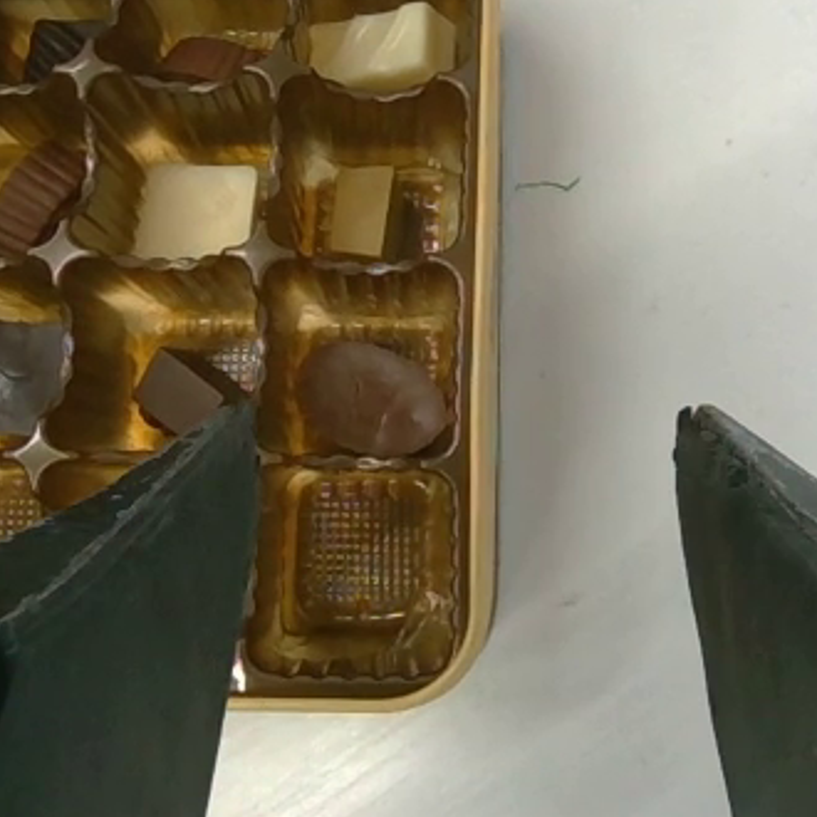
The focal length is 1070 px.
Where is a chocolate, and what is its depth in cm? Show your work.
Location: (375, 407)
Opposite edges: (375, 345), (375, 456)
Size in the image = 456 - 345 = 111 px
True size: about 2.6 cm
Distance from the camera = focal length * true size / size in the image = 1070 * 2.6 / 111 = 25.1 cm
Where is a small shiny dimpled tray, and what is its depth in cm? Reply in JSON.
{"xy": [90, 172], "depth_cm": 23.8}
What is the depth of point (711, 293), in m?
0.274
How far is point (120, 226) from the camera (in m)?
0.251
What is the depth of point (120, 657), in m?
0.091
